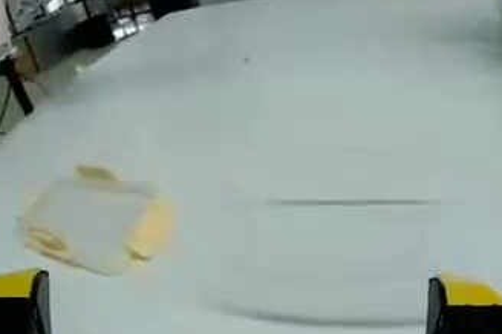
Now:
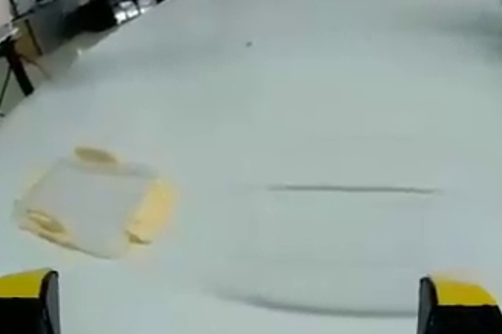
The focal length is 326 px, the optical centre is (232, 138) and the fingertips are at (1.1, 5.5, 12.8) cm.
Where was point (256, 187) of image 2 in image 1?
[254, 202]
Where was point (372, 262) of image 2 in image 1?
[372, 274]
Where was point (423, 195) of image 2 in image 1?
[420, 205]
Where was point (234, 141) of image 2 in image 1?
[233, 157]
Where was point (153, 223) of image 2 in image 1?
[153, 239]
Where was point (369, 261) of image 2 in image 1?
[369, 273]
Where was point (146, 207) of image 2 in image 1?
[146, 224]
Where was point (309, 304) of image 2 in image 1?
[311, 317]
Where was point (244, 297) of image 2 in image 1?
[245, 312]
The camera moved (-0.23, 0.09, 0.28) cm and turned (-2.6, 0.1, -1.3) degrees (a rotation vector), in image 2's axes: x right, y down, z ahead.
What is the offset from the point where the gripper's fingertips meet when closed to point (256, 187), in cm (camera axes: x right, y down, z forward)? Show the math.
Same point in image 1: (254, 202)
Lens distortion: small
Without the rotation = (254, 202) rotated by (2.6, -0.1, 1.3) degrees = (252, 187)
Shift in x = 252 - 256 = -4 px, too small to triangulate
Estimated depth ≈ 28.5 cm
Right of the camera = (x - centre x) × depth / focal length = (256 - 232) × 28.5 / 326 = 2.1 cm
Down from the camera = (y - centre y) × depth / focal length = (187 - 138) × 28.5 / 326 = 4.3 cm
Offset = (right, down, depth) - fingertips = (2.1, 4.3, 28.5) - (1.1, 5.5, 12.8) = (1.0, -1.2, 15.7) cm
Between the fingers? no
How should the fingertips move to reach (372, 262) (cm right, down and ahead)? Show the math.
Same point in image 1: (372, 274)
Lens distortion: too large to triangulate
Estimated depth ≈ 20.1 cm
Right of the camera ≈ 9.8 cm
Down from the camera ≈ 8.7 cm
Offset = (right, down, depth) - fingertips = (9.8, 8.7, 20.1) - (1.1, 5.5, 12.8) = (8.7, 3.2, 7.3) cm
Between the fingers? no
